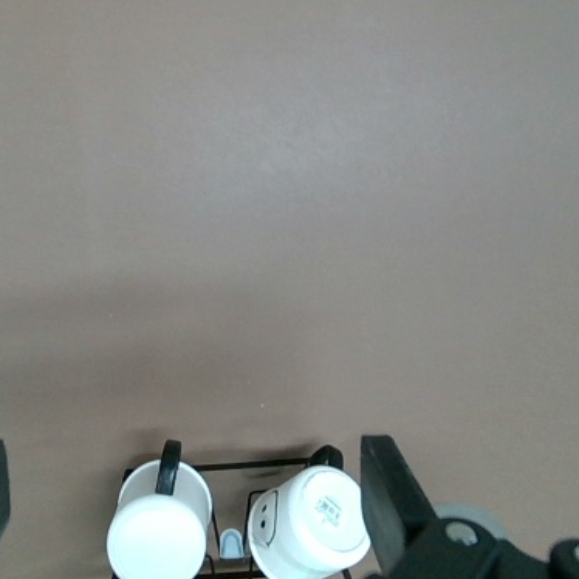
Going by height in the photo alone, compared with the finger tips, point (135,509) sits lower.
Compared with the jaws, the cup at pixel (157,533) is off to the left.
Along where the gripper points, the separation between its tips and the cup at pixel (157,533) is 34.8 centimetres.
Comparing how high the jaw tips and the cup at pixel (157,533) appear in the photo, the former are higher.
